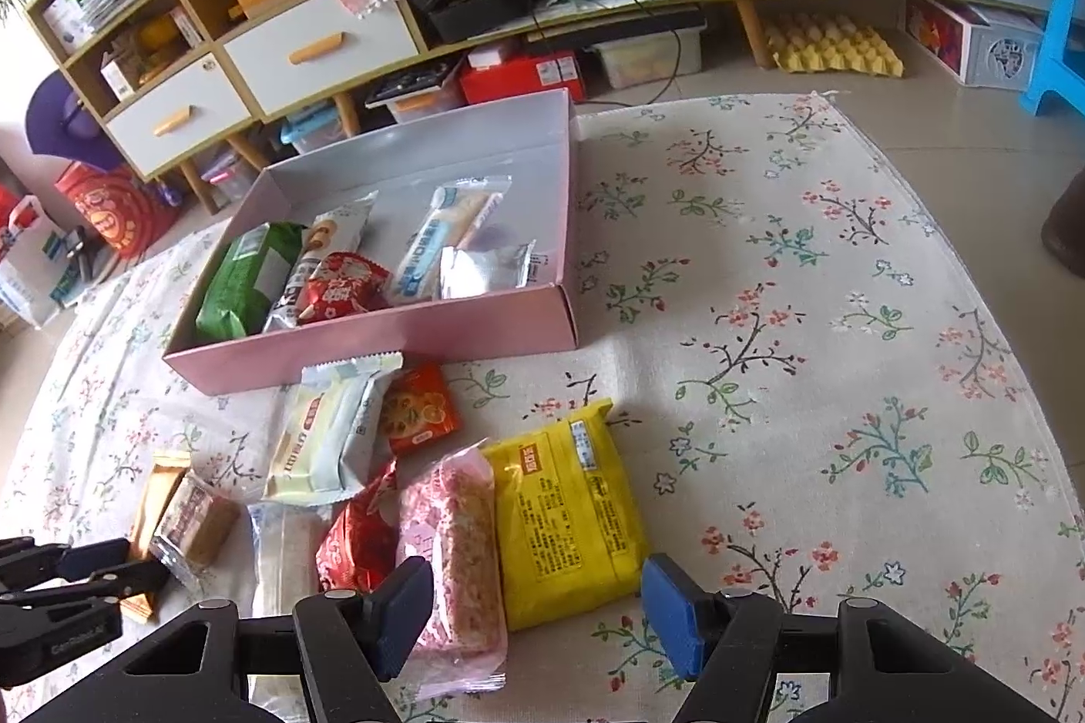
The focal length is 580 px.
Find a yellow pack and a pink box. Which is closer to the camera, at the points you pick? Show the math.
Yellow pack: at (573, 549), depth ≈ 20.4 cm
Pink box: at (522, 138), depth ≈ 37.0 cm
Comparison: 20.4 < 37.0
Answer: yellow pack
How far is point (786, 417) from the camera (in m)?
0.226
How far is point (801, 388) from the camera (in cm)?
23.1
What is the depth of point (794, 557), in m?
0.197
